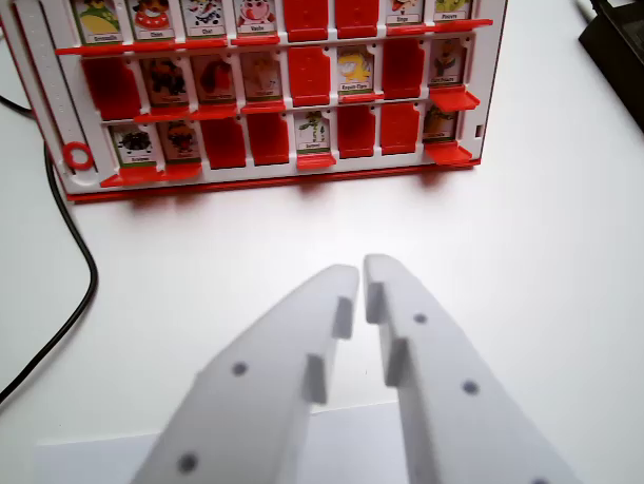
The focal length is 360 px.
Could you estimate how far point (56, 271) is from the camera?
252mm

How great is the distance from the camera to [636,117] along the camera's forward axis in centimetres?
30.2

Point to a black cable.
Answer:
[94,274]

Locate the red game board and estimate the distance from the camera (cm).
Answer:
(268, 84), 24.5 cm

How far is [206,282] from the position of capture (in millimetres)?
252

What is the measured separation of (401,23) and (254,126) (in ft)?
0.382

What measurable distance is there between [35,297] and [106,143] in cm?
11.3

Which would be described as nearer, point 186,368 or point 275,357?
point 275,357

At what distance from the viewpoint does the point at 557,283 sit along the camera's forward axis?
0.251 meters

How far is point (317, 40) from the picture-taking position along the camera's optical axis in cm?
22.8

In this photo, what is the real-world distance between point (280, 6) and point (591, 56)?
29.1cm

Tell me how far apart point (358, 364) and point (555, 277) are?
149 mm

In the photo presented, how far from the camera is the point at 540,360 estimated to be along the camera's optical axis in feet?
0.761

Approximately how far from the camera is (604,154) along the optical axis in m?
0.292

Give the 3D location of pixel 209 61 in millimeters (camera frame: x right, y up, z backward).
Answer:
(-72, 116, -233)

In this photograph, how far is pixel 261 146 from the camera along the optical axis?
26.0 cm

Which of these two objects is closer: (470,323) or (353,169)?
(470,323)

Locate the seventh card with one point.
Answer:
[405, 5]

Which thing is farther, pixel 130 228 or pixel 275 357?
pixel 130 228

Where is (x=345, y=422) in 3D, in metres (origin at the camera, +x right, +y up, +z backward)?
(0.014, -0.107, -0.221)
